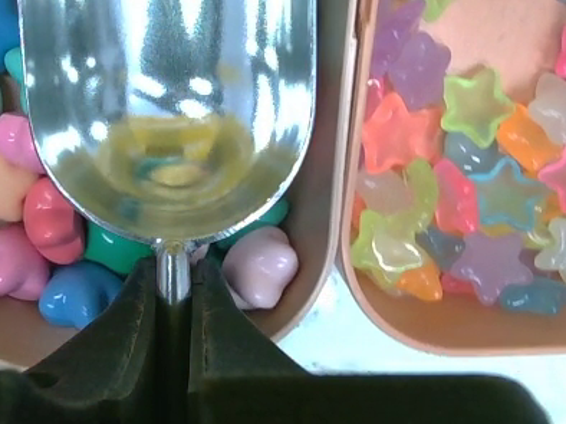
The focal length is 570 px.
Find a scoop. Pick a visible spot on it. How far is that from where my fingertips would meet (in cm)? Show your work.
Where the fingertips would meet: at (181, 276), depth: about 14.9 cm
Scoop: at (170, 101), depth: about 11.2 cm
Forward = object depth - fingertip depth = 11.2 - 14.9 = -3.7 cm
Right of the fingertips: about -0.1 cm
Down from the fingertips: about -3.9 cm
Total distance = sqrt(forward^2 + right^2 + down^2) = sqrt((-3.7)^2 + (-0.1)^2 + (-3.9)^2) = 5.4 cm
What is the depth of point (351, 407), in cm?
3.3
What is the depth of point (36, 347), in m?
0.14
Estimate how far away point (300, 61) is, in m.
0.11
